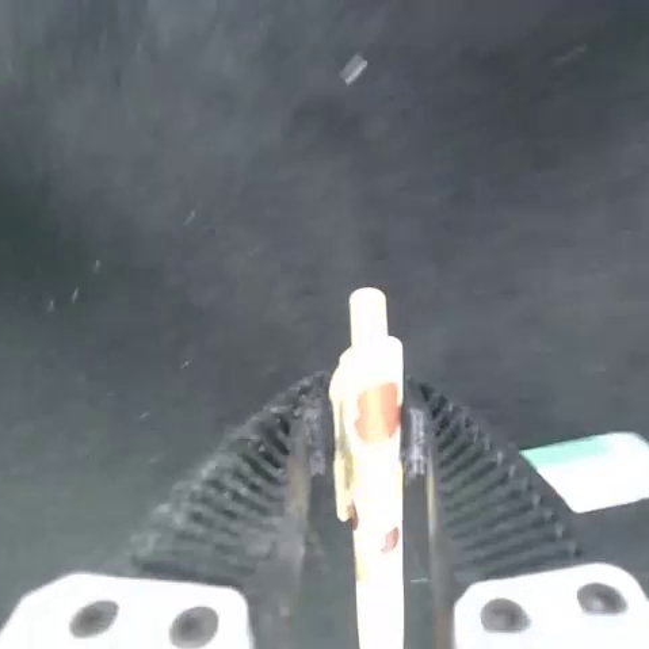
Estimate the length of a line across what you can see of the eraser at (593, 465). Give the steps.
Actual span ≈ 2.4 cm
Endpoints: (588, 438), (602, 508)
Span in the image = √((602 − 588)² + (508 − 438)²) = 71 px
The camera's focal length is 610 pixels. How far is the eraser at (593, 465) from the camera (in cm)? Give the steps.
Distance = focal length × actual span / span in the image = 610 × 2.4 / 71 = 20.6 cm
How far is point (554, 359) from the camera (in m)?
0.20
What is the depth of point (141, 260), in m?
0.18
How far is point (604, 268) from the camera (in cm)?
19.8
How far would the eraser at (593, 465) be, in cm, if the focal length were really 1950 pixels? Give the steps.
Distance = focal length × actual span / span in the image = 1950 × 2.4 / 71 = 65.9 cm
